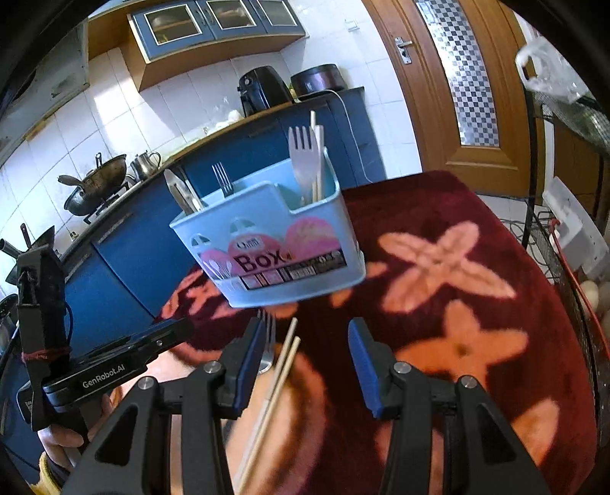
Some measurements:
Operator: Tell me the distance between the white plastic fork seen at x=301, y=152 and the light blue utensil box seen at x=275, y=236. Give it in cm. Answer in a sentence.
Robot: The Euclidean distance from the white plastic fork seen at x=301, y=152 to the light blue utensil box seen at x=275, y=236 measures 8 cm.
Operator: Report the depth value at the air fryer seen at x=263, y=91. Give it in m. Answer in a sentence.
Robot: The range from the camera to the air fryer seen at x=263, y=91 is 0.94 m.
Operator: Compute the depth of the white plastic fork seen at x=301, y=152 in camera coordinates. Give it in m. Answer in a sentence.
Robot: The camera is separated from the white plastic fork seen at x=301, y=152 by 0.19 m.
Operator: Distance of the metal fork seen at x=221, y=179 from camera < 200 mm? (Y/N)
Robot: N
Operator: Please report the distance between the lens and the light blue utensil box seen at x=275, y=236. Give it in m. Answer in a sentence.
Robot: The distance from the camera to the light blue utensil box seen at x=275, y=236 is 0.22 m.
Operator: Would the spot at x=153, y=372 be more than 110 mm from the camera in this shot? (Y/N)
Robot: Y
